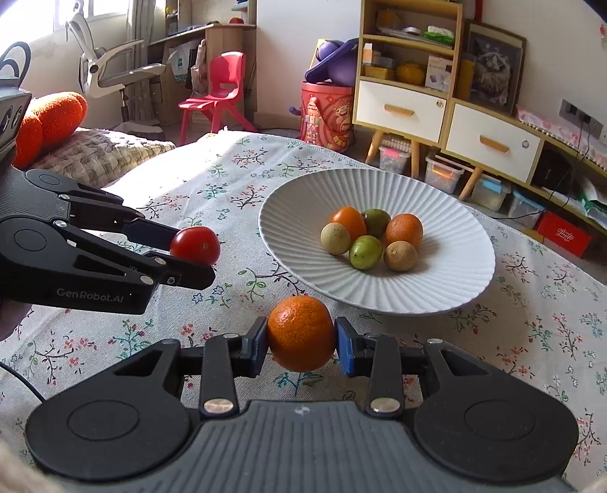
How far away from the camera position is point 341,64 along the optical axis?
0.99 meters

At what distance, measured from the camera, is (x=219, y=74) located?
49.92 inches

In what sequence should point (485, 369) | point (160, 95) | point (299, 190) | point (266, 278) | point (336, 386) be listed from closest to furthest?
point (485, 369)
point (336, 386)
point (266, 278)
point (299, 190)
point (160, 95)

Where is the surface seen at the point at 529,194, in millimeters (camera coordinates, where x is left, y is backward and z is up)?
(-936, -856, 261)

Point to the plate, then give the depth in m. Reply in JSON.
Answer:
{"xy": [455, 235], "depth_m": 0.243}

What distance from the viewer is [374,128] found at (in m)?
1.06

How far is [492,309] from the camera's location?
0.700ft

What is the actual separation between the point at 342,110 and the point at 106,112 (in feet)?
4.94

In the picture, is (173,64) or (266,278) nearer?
(266,278)

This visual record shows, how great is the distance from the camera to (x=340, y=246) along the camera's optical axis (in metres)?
0.23

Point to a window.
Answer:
(102,7)

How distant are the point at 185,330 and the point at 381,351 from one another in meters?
0.15

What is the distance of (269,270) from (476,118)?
3.295 ft

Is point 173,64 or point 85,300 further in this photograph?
point 173,64

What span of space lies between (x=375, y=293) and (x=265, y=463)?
16.0 centimetres

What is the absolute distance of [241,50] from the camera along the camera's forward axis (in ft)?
4.55

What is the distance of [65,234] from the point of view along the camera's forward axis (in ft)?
0.33

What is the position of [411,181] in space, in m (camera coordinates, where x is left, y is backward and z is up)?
(-0.127, -0.299, 0.087)

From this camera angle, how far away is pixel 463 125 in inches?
32.86
